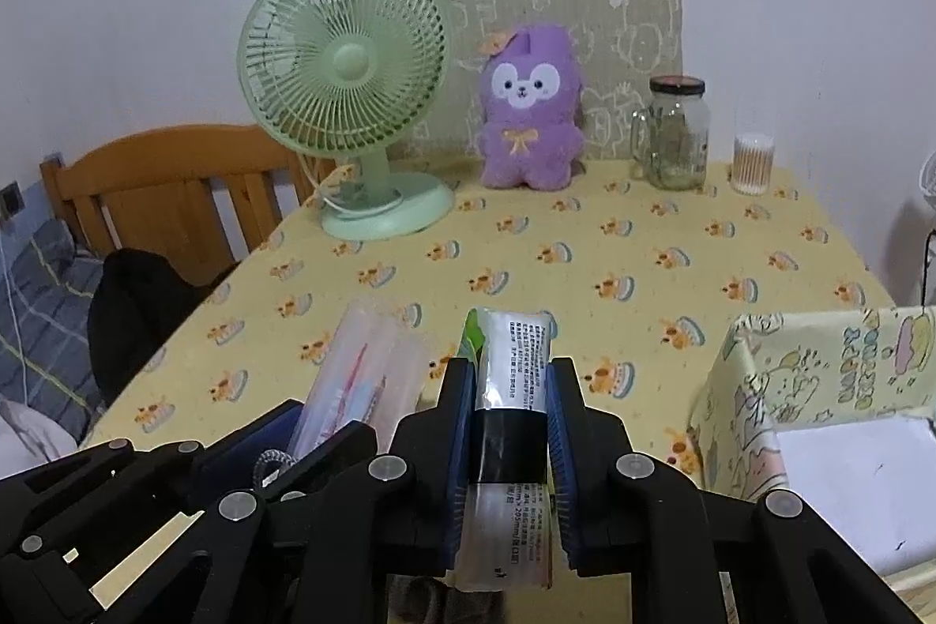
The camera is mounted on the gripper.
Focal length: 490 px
<question>Ignore everything else; how wide is the purple plush in mm? A rough figure will do. Just the number.</question>
<answer>120</answer>
<question>So how far is the purple plush @ (531,85) from the green fan @ (342,46) in mm? A rough figure will do. Just the number.</question>
<answer>265</answer>
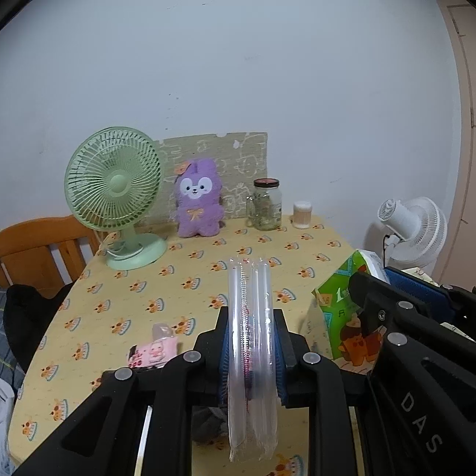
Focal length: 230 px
<question>Ignore everything else; how wide is the purple plush toy in mm? A rough figure will do. Just the number.</question>
<answer>121</answer>
<question>So how far is the green desk fan @ (113,174) from the purple plush toy @ (198,184) in mm? A rough figure will do. Just the number.</question>
<answer>267</answer>
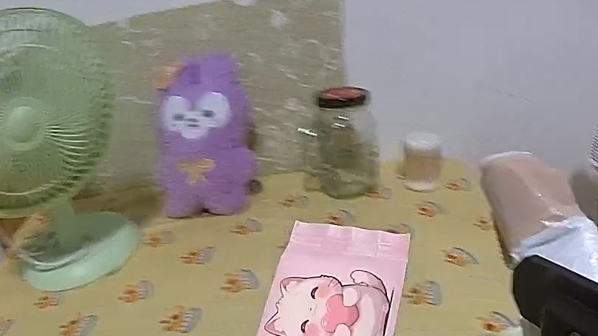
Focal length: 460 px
<question>So how far is the pink wipes pack @ (329,318) from the purple plush toy @ (206,168) in mm? A rough figure will do. Just the number.</question>
<answer>484</answer>
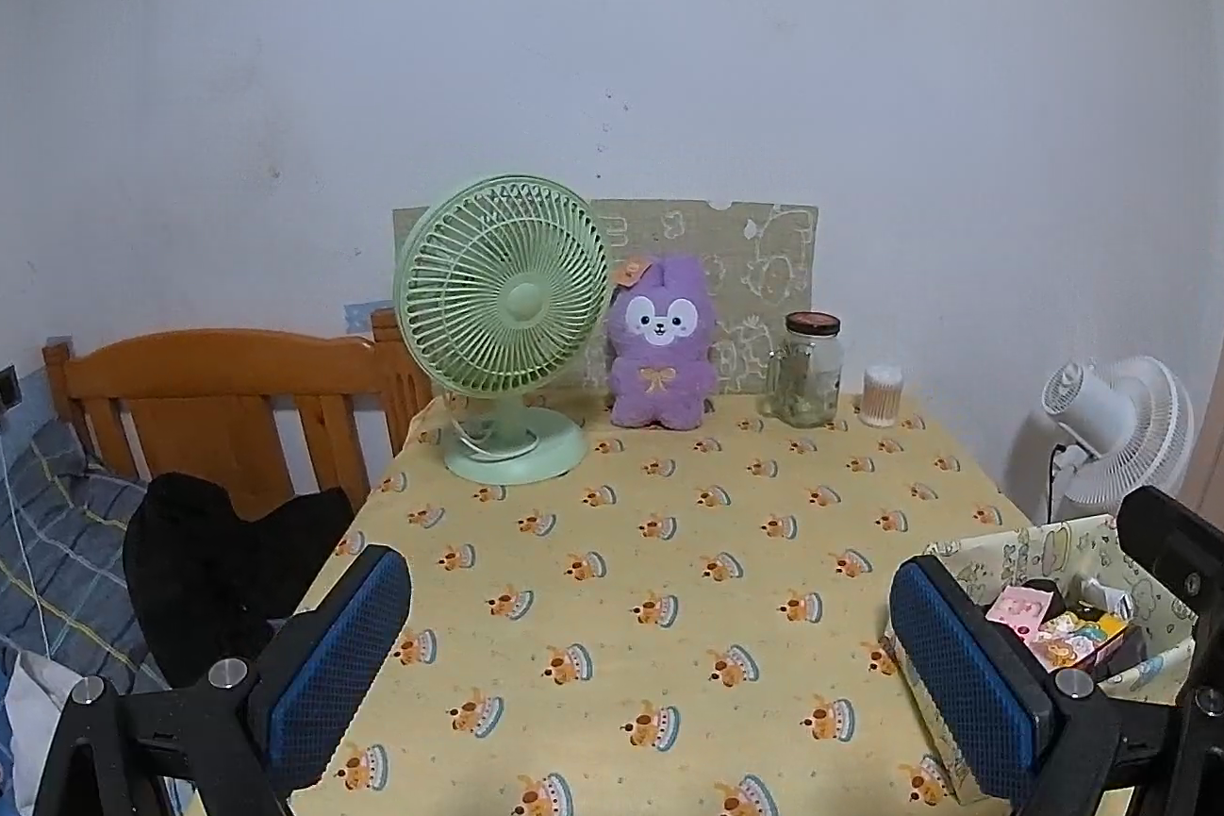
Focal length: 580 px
<question>So how far is the purple plush toy @ (664,374) from the fabric storage box @ (1066,553) in mm? A rough figure will do. Just the number.</question>
<answer>496</answer>
